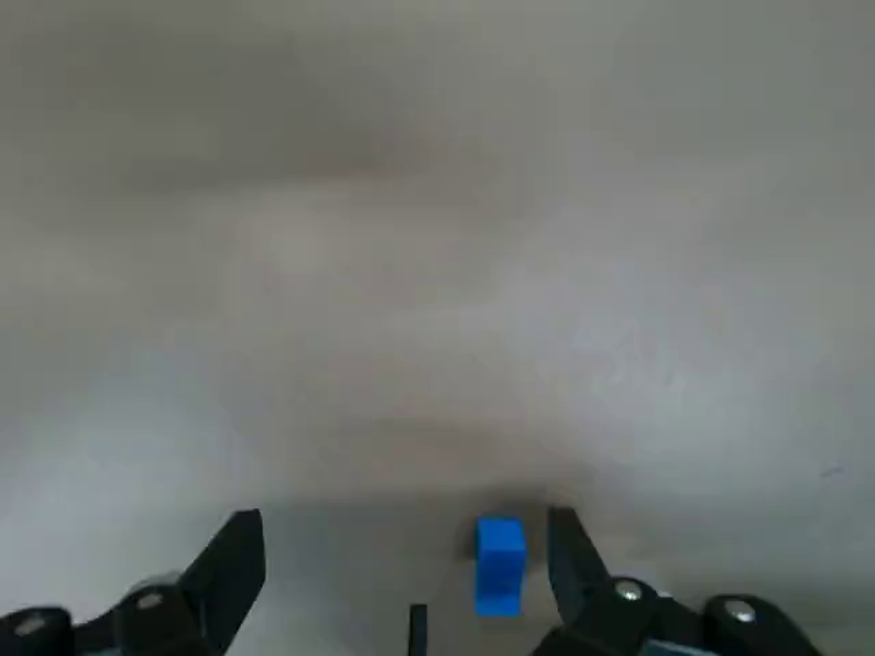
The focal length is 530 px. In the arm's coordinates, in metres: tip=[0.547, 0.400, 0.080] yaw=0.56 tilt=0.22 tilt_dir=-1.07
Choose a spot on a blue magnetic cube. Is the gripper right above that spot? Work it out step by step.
Blue magnetic cube: at (499, 536)
Where the gripper would land: (421, 402)
Offset right in the image ≈ 0.033 m
Offset up in the image ≈ -0.055 m
Image right, in the arm's axes = (cos(yaw), sin(yaw)) = (cos(0.56), sin(0.56)) = (0.847, 0.531)
Image up, in the arm's axes = (-sin(yaw), cos(yaw)) = (-0.531, 0.847)
Move = offset right × image right + offset up × image up = 0.033 × (0.847, 0.531) + (-0.055) × (-0.531, 0.847) = (0.057, -0.029) m
Goal = tip + move = (0.547, 0.400) + (0.057, -0.029) = (0.604, 0.371) m
Distance to move = √(0.057² + (-0.029)²) = 0.064 m
Lined up (within 0.02 m)? 0.064 ≥ 0.02, so no
